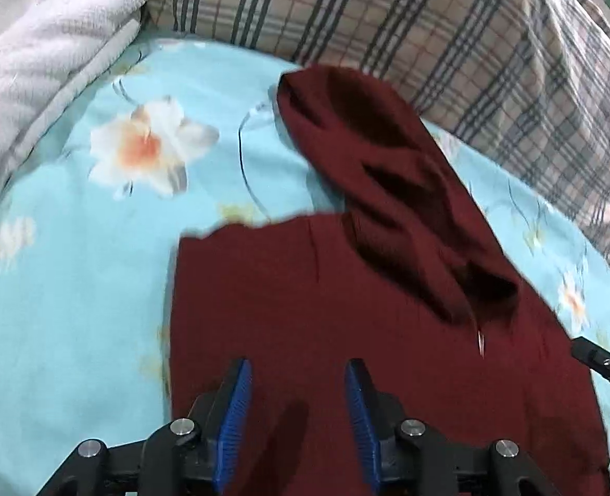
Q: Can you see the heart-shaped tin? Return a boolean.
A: false
Q: Point to a light blue flowered bed sheet.
A: (43, 272)
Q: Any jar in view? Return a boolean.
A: false
